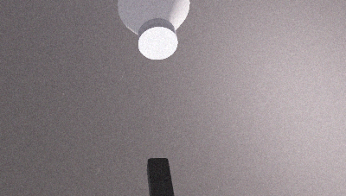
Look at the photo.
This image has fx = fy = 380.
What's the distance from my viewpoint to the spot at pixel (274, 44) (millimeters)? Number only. 552
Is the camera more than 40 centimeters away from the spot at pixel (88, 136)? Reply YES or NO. YES.
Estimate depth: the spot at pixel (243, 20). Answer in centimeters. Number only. 52.1
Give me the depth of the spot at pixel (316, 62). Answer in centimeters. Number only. 58.0
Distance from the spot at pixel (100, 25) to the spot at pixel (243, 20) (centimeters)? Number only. 18.9
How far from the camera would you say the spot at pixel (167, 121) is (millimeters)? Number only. 633
